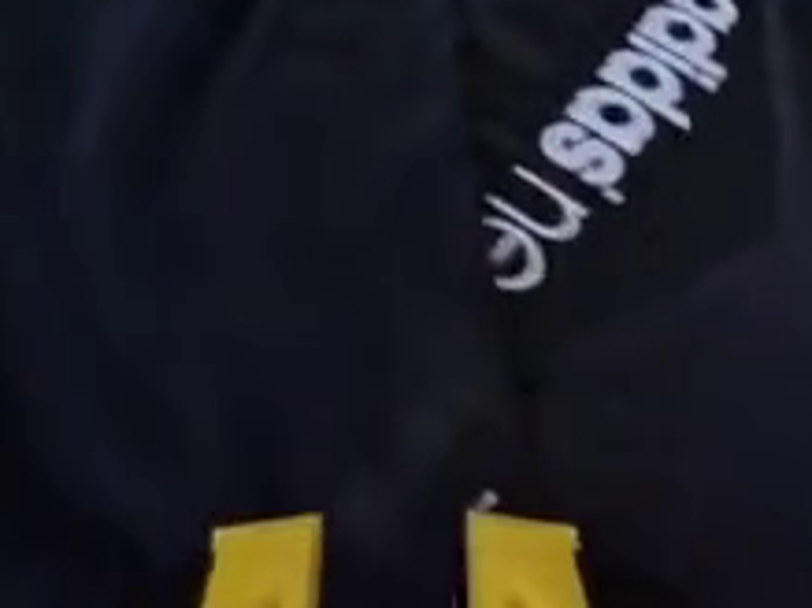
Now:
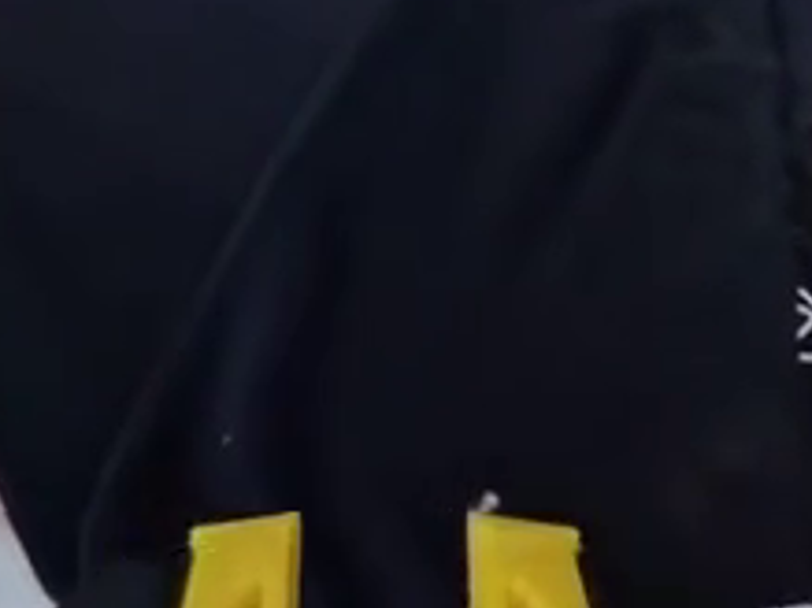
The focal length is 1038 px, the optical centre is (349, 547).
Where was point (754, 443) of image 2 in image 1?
[448, 398]
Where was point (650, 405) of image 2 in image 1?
[312, 372]
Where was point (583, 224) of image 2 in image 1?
[215, 156]
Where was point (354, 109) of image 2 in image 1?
out of view
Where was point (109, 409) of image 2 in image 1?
out of view
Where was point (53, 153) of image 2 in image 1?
out of view
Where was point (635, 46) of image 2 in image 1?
out of view
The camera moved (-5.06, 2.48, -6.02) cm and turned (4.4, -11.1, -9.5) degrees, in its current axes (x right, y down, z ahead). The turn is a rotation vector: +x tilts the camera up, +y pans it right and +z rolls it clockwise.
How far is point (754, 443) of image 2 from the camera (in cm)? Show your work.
Match in image 1: (448, 398)
Lens distortion: too large to triangulate
Estimated depth ≈ 32.8 cm
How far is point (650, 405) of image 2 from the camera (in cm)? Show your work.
Match in image 1: (312, 372)
Lens distortion: too large to triangulate
Estimated depth ≈ 33.3 cm
